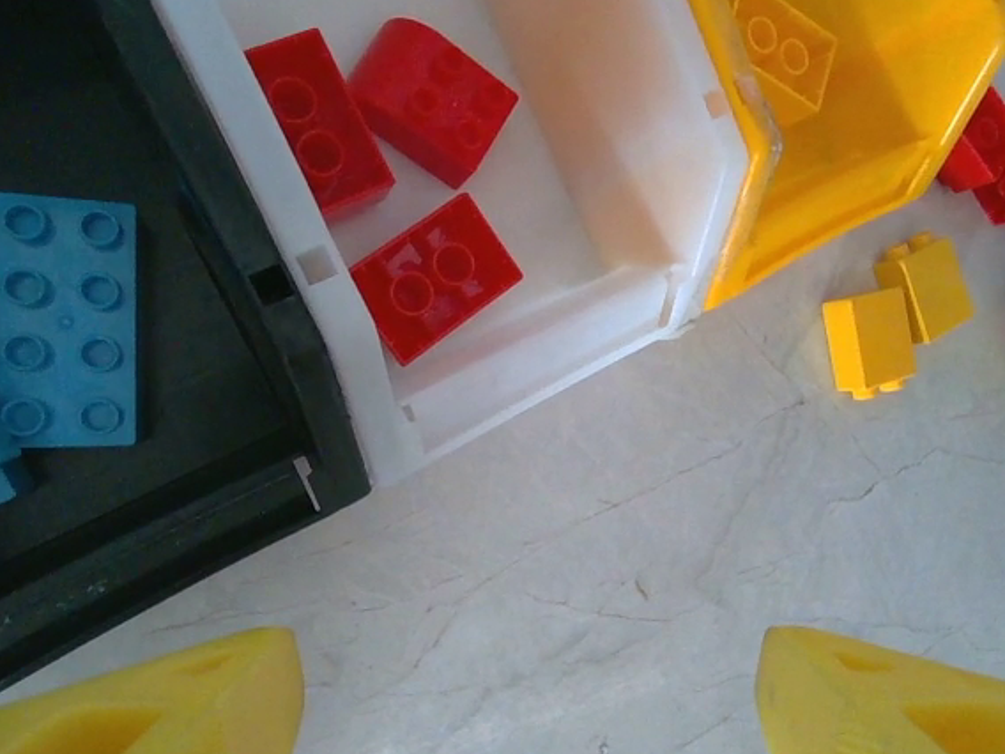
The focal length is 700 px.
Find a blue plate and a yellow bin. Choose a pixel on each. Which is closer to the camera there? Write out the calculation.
Blue plate: pixel (66, 319), depth ≈ 17.5 cm
Yellow bin: pixel (889, 133), depth ≈ 26.2 cm
Comparison: 17.5 < 26.2
Answer: blue plate
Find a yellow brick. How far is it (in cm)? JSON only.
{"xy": [782, 36], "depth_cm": 25.7}
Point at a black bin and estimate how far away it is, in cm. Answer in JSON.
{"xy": [296, 416], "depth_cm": 16.8}
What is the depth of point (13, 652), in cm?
15.8
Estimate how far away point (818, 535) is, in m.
0.292
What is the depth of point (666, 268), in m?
0.215
